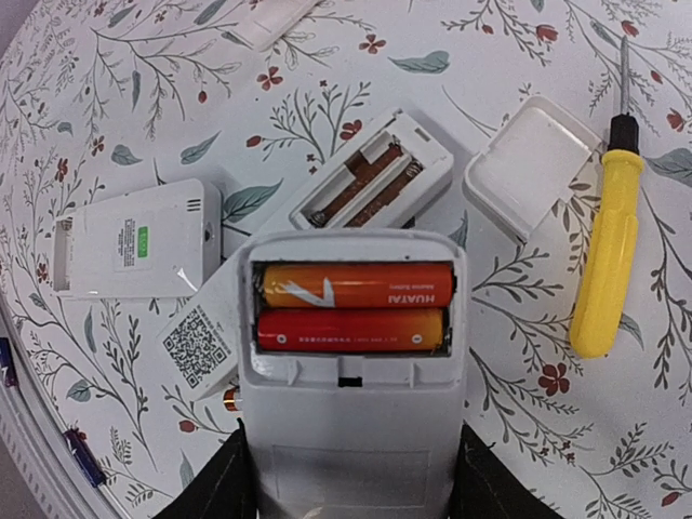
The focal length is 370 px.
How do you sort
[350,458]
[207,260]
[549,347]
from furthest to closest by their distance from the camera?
1. [207,260]
2. [549,347]
3. [350,458]

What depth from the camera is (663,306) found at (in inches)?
4.62

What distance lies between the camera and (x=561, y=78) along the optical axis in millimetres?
136

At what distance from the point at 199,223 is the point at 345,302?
0.322ft

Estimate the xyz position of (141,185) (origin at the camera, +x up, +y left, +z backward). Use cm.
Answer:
(4.1, 11.8, -18.6)

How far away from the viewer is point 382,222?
0.130m

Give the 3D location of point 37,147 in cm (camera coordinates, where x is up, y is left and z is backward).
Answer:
(9.4, 26.4, -22.7)

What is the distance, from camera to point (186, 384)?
0.143 m

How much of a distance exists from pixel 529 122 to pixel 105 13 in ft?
1.122

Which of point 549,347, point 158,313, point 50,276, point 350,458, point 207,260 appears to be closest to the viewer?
point 350,458

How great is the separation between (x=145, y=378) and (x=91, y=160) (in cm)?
14.8

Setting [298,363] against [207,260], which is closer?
[298,363]

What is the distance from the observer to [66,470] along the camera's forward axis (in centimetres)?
18.9

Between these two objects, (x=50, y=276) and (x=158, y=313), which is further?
(x=50, y=276)

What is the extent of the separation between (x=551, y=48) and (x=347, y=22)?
4.07 inches

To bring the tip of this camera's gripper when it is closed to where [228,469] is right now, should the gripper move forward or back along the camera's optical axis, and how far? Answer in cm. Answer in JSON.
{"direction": "back", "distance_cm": 2.2}

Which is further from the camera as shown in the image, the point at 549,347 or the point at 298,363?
the point at 549,347

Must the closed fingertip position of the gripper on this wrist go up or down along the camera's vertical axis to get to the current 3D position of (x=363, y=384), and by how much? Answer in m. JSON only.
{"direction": "up", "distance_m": 0.024}

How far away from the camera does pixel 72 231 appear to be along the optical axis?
17.9cm

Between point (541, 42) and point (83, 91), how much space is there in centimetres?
30.8

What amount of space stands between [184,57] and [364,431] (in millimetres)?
223

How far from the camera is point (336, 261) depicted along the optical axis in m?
0.081

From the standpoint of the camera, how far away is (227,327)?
140 millimetres

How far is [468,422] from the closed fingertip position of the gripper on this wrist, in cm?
6.4

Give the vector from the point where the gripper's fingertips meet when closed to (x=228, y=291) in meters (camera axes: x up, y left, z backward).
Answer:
(0.039, 0.049, -0.048)

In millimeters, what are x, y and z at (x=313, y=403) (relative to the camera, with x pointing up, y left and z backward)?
(-33, 8, -78)

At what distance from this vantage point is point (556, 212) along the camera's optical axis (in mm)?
134
